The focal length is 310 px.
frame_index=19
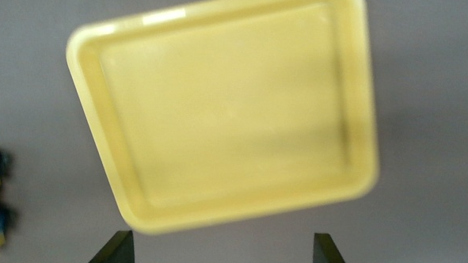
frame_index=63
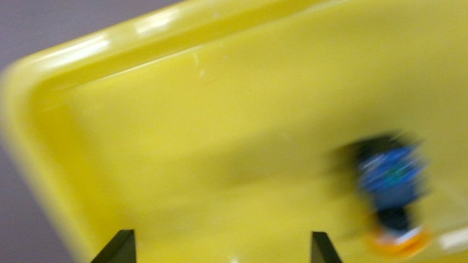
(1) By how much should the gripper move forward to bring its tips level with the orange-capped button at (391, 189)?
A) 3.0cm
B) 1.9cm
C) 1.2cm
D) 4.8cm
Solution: A
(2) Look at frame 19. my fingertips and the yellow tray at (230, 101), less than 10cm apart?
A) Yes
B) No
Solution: B
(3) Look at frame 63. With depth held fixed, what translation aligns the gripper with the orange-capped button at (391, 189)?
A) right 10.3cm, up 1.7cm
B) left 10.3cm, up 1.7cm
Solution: A
